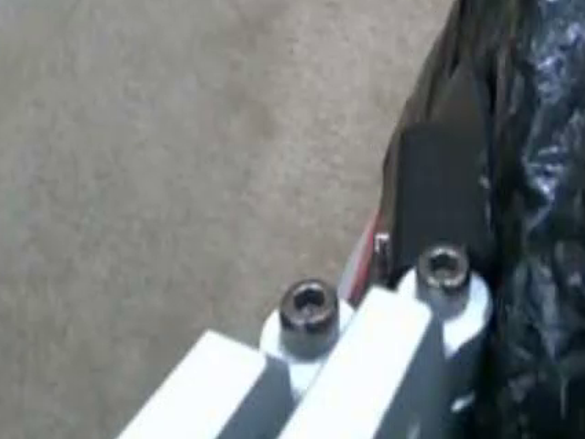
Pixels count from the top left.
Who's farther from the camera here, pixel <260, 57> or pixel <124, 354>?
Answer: Looks like pixel <260, 57>.
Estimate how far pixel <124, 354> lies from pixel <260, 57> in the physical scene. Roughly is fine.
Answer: 0.20 meters
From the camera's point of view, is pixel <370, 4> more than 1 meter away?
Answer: nope
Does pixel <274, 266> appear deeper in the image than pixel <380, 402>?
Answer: yep
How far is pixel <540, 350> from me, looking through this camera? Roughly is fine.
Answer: I'd say 0.09 meters.
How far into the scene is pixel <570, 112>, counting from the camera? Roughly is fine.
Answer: I'd say 0.09 meters.
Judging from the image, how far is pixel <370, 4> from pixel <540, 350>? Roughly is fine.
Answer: It comes to 0.52 meters.
